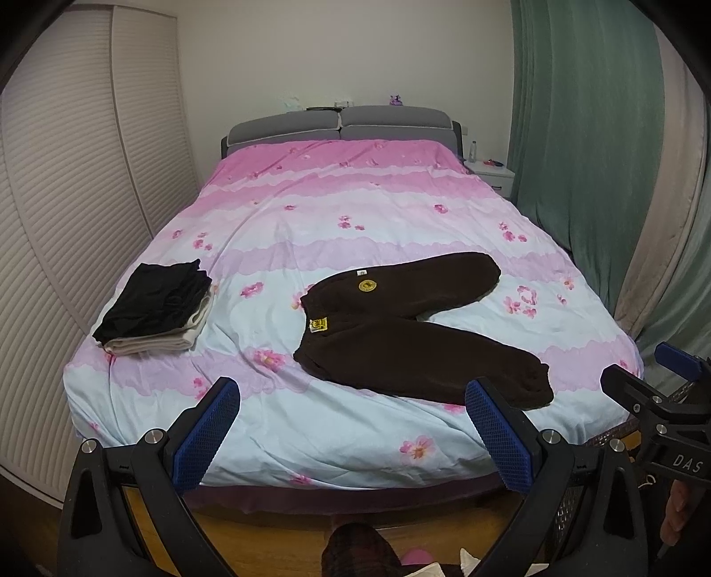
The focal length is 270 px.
which is nearer, the bed at x=311, y=213 or the spot at x=174, y=172
bed at x=311, y=213
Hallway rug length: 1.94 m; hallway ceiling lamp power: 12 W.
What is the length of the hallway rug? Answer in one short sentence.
The hallway rug is 1.94 m long.
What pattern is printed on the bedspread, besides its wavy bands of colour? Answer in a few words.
Scattered pink flowers
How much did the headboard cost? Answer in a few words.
Can't tell from the photo
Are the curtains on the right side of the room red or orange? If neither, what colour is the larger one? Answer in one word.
Green
